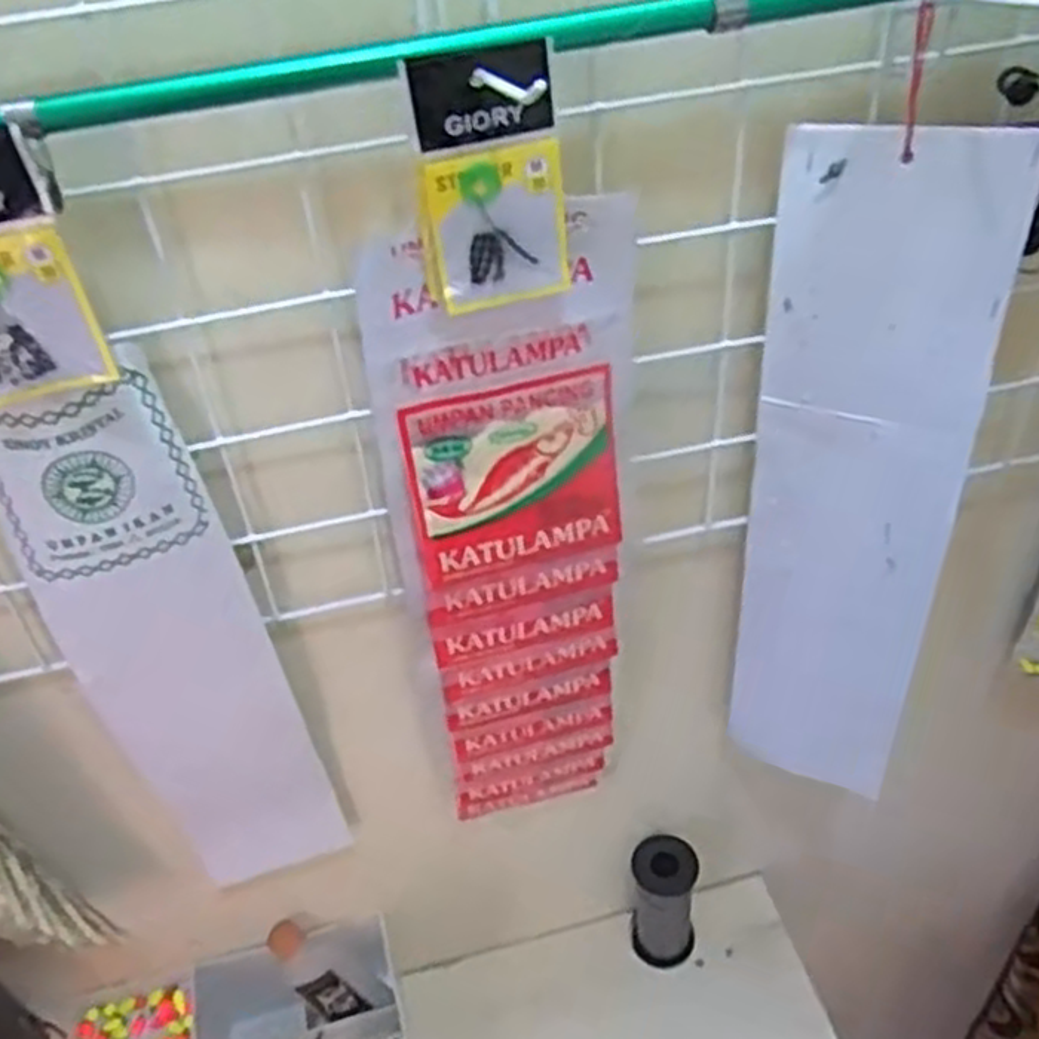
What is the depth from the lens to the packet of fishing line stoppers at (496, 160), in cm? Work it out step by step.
Edges: (476, 48), (500, 307)
True size across the line of sight ~ 9.5 cm
Apparent size = sqrt((500 - 476)**2 + (307 - 48)**2) = 260 px
Focal length ~ 1000 px
Depth = focal length * true size / apparent size = 1000 * 9.5 / 260 = 36.5 cm
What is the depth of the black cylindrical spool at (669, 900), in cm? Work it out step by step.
Edges: (664, 833), (664, 968)
True size across the line of sight ~ 10.4 cm
Apparent size = 968 - 833 = 135 px
Depth = focal length * true size / apparent size = 1000 * 10.4 / 135 = 77.0 cm
